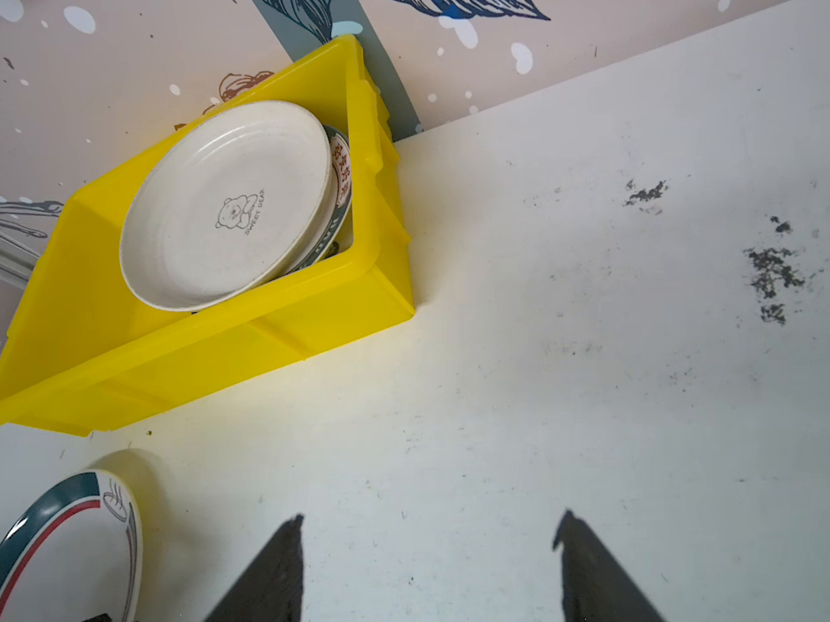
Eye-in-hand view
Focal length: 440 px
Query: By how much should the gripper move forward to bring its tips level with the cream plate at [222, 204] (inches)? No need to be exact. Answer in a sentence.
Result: The approach depth from the fingertips to the cream plate at [222, 204] is about 13 in.
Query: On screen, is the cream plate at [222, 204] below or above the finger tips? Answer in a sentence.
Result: In the image, the cream plate at [222, 204] is above the finger tips.
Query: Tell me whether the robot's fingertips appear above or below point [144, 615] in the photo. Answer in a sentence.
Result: The robot's fingertips appear above point [144, 615] in the photo.
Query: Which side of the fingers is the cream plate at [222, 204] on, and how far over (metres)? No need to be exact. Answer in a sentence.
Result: The horizontal offset in the image from the tool tip to the cream plate at [222, 204] is 0.19 m left.
